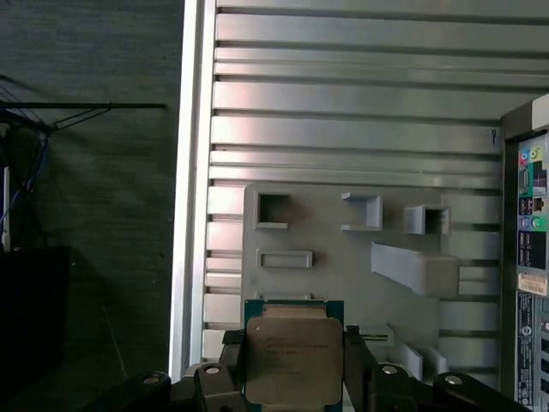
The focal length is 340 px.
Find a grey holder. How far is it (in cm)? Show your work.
Position in the image: (431, 275)
Opposite edges: (411, 288), (418, 251)
Span in pixels = sqrt((418 - 411)^2 + (288 - 251)^2) = 38 px
Physical span ≈ 2.7 cm
Depth = focal length * physical span / span in pixels = 340 * 2.7 / 38 = 24.2 cm
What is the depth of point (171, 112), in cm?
126.0
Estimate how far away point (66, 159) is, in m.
1.25
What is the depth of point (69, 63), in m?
1.28
